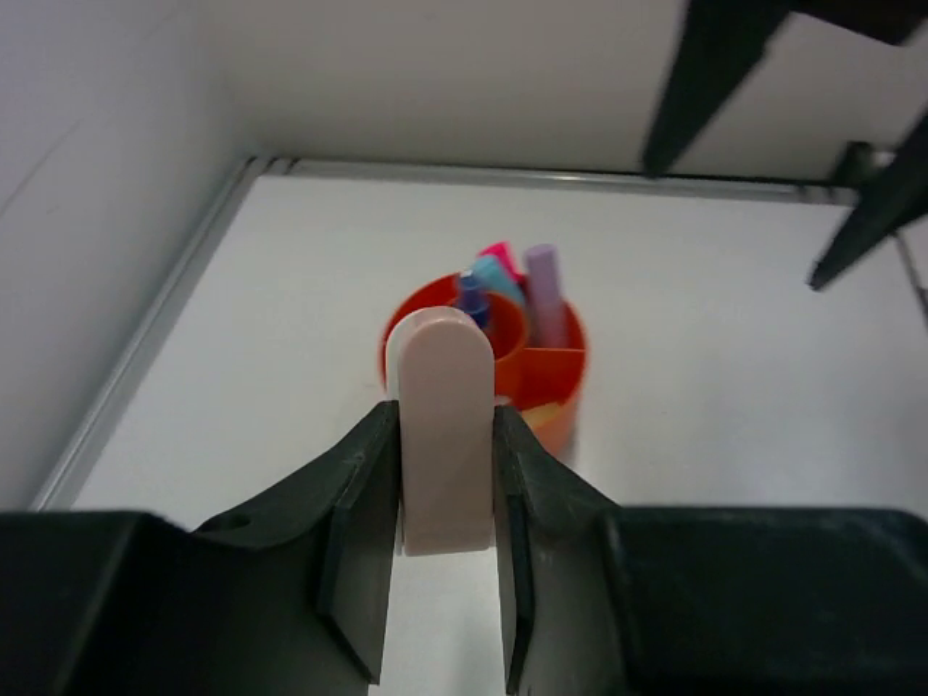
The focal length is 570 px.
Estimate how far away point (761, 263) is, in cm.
54.6
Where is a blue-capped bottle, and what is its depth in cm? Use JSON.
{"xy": [471, 297], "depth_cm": 35.7}
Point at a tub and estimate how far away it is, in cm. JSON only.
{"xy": [558, 370], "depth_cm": 40.9}
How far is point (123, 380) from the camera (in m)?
0.537
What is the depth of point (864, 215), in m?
0.151
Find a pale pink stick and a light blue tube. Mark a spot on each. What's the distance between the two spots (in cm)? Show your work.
Pale pink stick: at (445, 435), depth ≈ 13.0 cm
Light blue tube: at (502, 279), depth ≈ 39.5 cm
Offset in the image plane ≈ 7.7 cm
Depth offset = 39.5 - 13.0 = 26.5 cm
Distance = sqrt(offset in the image plane^2 + depth offset^2) = sqrt(7.7^2 + 26.5^2) = 27.6 cm
